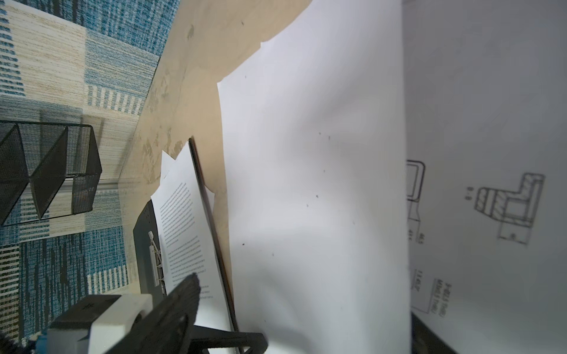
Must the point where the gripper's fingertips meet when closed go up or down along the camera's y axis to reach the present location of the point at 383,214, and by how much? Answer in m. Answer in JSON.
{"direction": "up", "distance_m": 0.028}

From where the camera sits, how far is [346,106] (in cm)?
13.3

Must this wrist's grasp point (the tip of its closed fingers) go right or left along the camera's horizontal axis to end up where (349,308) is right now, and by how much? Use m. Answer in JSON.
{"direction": "right", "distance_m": 0.049}

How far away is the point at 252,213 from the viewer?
0.205m

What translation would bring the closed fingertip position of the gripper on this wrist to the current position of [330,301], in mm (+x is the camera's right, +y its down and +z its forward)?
(38, 38, 53)

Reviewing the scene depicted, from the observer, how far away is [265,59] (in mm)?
184

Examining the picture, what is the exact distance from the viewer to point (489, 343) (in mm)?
91

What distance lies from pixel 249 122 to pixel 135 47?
359mm

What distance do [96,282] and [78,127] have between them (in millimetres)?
533

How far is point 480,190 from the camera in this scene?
9.2 cm

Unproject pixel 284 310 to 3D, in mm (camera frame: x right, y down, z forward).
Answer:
(3, 115, 180)

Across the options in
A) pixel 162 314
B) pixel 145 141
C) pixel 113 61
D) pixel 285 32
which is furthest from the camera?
pixel 145 141

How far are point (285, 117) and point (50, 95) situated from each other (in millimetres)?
566

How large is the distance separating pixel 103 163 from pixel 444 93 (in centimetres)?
91.2

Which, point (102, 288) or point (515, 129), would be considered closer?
point (515, 129)

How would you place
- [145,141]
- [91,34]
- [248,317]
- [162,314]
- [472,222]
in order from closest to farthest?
[162,314], [472,222], [248,317], [91,34], [145,141]

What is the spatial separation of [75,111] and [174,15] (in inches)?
13.55

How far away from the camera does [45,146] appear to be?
454 mm

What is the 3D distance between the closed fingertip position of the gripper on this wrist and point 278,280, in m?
0.097

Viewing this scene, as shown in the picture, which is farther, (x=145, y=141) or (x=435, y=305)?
(x=145, y=141)

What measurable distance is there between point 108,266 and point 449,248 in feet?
3.245

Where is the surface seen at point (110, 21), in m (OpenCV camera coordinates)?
(-0.289, -0.244, 0.339)

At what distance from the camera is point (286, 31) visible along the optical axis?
0.166 metres

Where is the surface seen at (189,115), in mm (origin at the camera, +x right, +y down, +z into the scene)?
(-137, -84, 301)

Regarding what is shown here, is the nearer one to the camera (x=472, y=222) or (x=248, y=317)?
(x=472, y=222)

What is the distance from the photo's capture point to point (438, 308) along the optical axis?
4.09 inches

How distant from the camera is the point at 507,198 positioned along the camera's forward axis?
8.6 cm
